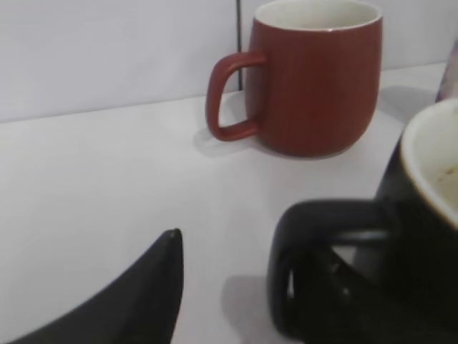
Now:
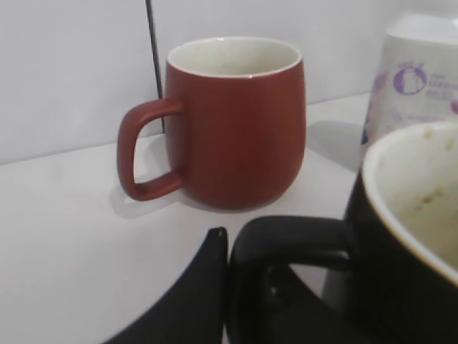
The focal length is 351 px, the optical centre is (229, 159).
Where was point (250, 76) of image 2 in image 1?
[330, 29]
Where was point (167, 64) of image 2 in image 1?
[254, 19]
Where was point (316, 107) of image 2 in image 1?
[391, 72]
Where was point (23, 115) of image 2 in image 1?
[125, 66]
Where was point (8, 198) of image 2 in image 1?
[113, 135]
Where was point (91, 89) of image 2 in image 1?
[180, 46]
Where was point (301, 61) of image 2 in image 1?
[381, 19]
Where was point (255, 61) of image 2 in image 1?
[334, 21]
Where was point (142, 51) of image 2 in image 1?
[227, 11]
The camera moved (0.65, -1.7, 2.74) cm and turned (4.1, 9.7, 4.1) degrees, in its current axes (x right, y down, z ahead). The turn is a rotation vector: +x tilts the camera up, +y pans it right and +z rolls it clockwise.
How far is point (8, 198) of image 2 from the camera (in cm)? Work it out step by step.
Match in image 1: (113, 135)
Lens distortion: small
Without the rotation = (113, 135) rotated by (-4.1, -9.7, -4.1) degrees = (42, 171)
Shift in x = 42 - 8 = 34 px
Pixels from centre = 42 - 229 = -187 px
Depth = (focal length * move right - pixels from centre * move ahead) / shift = (351 * 0.65 - (-187) * 2.74) / 34 = (228.15 - (-512.38)) / 34 = 740.53 / 34 = 21.8 cm
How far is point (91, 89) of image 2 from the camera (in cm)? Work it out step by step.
Match in image 1: (180, 46)
Lens distortion: small
Without the rotation = (180, 46) rotated by (-4.1, -9.7, -4.1) degrees = (112, 75)
Shift in x = 112 - 91 = 21 px
Pixels from centre = 112 - 229 = -117 px
Depth = (focal length * move right - pixels from centre * move ahead) / shift = (351 * 0.65 - (-117) * 2.74) / 21 = (228.15 - (-320.58)) / 21 = 548.73 / 21 = 26.1 cm
